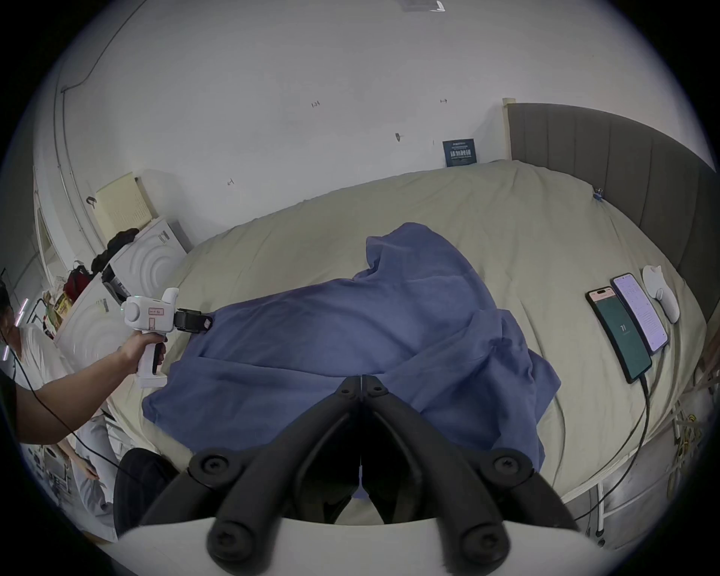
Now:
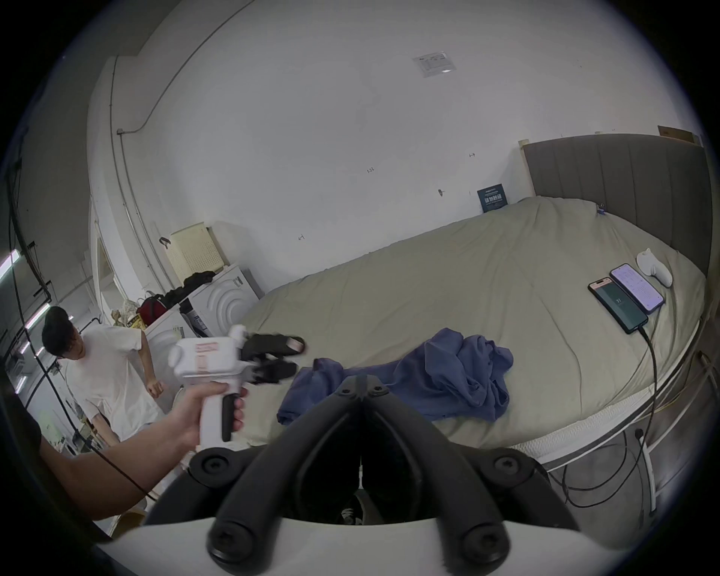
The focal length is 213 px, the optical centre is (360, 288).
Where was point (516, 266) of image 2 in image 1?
[486, 240]
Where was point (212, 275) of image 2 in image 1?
[135, 232]
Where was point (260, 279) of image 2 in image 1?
[189, 230]
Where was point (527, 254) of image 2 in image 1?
[502, 226]
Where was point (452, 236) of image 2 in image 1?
[404, 188]
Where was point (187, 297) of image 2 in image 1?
[109, 262]
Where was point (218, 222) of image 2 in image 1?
[147, 171]
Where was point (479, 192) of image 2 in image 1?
[445, 144]
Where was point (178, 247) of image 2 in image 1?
[103, 205]
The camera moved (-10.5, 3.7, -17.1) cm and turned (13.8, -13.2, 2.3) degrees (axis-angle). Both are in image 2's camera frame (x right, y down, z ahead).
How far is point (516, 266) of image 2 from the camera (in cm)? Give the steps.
Same point in image 1: (486, 240)
Lens distortion: too large to triangulate
Estimated depth ≈ 48.4 cm
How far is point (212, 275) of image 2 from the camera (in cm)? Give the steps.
Same point in image 1: (135, 232)
Lens distortion: too large to triangulate
Estimated depth ≈ 129.0 cm
